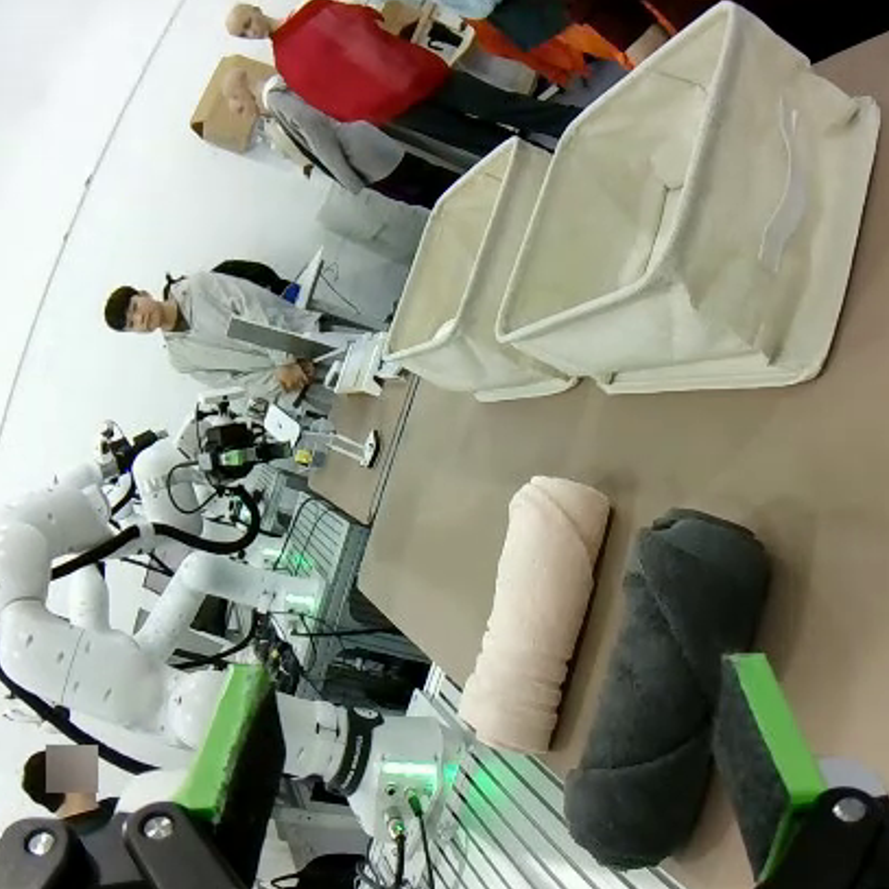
the cream-pink towel seen at column 531, row 614 grasp width: 3 inches.
far object the cream-pink towel seen at column 531, row 614 vs the dark grey towel seen at column 673, row 671: The cream-pink towel.
straight-line distance the cream-pink towel seen at column 531, row 614 to the dark grey towel seen at column 673, row 671: 8 inches.
